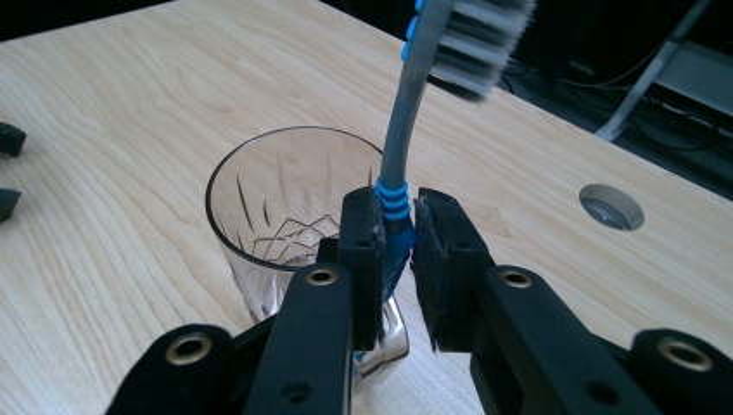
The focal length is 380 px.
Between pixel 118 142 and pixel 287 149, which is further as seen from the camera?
pixel 118 142

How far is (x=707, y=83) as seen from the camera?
1223 mm

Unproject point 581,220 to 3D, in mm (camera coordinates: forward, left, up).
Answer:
(287, -166, -10)

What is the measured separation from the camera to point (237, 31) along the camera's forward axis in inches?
17.45

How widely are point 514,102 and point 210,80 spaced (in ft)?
1.017

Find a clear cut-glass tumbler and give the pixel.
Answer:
[286,215]

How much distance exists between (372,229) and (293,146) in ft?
0.351

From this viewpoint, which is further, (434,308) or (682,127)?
(682,127)

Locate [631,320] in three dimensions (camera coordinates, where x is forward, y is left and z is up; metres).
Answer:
(0.234, -0.167, -0.071)

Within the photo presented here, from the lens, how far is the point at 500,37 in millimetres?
74

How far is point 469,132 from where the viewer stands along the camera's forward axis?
349 millimetres

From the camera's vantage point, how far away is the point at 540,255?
26.2 centimetres

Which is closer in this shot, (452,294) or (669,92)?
(452,294)

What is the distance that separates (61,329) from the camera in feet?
0.668

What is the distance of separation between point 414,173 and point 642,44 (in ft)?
6.073

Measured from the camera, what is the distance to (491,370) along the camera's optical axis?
0.071 m

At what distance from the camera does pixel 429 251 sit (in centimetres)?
8.8

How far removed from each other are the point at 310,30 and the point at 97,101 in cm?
24.5
